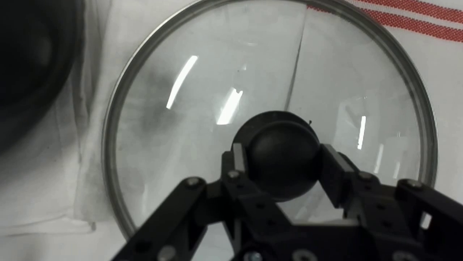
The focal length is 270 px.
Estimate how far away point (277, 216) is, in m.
0.091
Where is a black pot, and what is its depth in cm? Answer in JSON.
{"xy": [24, 71], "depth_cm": 18.0}
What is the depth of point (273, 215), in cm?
9.2
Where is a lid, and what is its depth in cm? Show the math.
Location: (240, 59)
Endpoints: (105, 128), (418, 74)
Size in the image = √((418 − 105)² + (128 − 74)²) = 318 px
Real size ≈ 24.0 cm
Distance = focal length × real size ÷ size in the image = 270 × 24.0 ÷ 318 = 20.4 cm
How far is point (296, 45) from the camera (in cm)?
20.4
